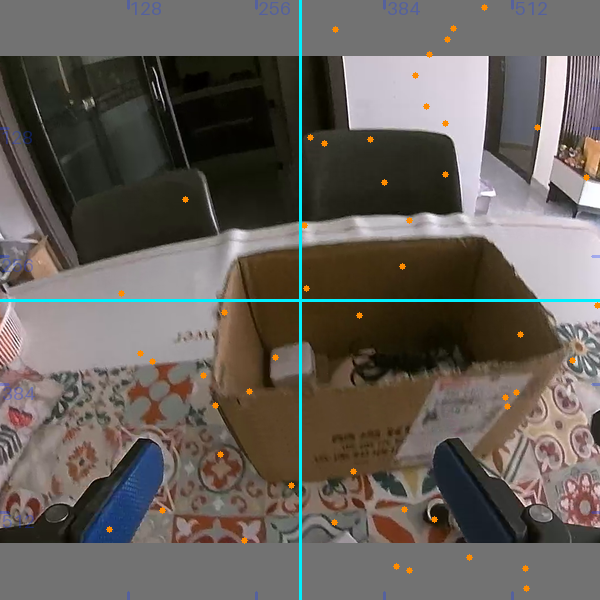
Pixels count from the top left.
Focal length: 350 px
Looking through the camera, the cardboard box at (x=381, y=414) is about 0.203m away.
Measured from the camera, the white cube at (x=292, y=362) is 0.349m away.
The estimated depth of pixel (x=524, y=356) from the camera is 0.233m.
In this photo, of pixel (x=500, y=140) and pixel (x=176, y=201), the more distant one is pixel (x=500, y=140).
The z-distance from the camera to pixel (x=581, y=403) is 0.295m.
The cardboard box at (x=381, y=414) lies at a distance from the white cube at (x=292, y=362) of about 0.157m.
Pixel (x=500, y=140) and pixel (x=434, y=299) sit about 3.756m from each other.
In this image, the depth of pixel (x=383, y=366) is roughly 0.300m.
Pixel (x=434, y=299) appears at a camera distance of 0.331m.
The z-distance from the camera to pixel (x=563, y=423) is 0.284m.
